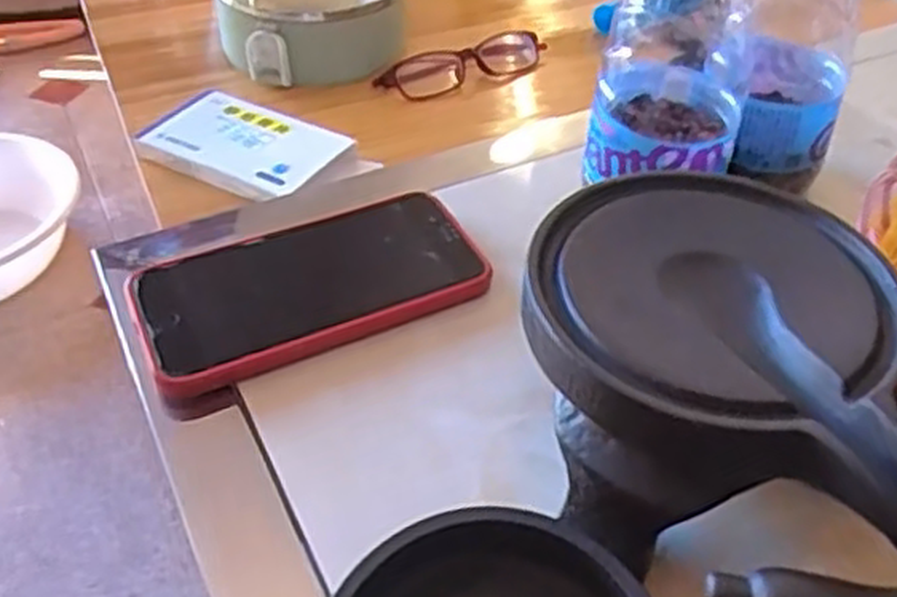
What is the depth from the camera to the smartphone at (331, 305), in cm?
36.8
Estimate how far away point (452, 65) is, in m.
0.659
